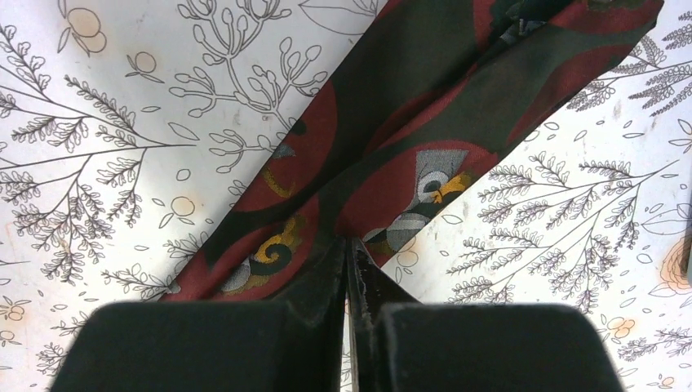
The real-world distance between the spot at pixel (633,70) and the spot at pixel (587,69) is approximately 2.3 centimeters.
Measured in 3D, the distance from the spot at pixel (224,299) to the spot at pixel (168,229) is 4.0 centimeters.
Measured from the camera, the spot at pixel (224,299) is 15.8 centimeters away.
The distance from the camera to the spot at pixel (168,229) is 14.6 centimeters.
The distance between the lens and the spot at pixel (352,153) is 13.7 centimeters.
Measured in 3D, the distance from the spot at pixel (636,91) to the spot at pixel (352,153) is 11.8 centimeters.
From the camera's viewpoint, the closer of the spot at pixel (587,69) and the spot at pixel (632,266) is the spot at pixel (587,69).
